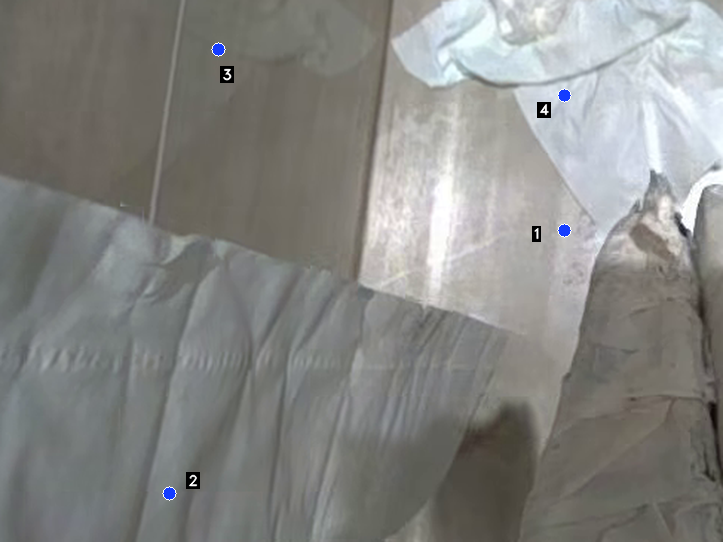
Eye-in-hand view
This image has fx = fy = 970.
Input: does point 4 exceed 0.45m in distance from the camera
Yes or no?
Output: yes
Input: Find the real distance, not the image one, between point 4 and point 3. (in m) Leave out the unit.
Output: 0.279
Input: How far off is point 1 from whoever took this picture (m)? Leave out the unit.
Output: 0.631
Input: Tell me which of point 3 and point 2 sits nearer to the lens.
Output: point 2
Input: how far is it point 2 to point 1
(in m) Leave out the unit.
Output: 0.471
